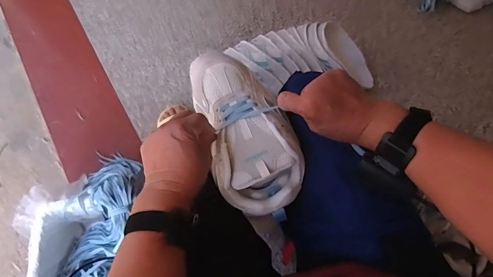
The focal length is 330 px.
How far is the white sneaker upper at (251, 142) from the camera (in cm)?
43.9
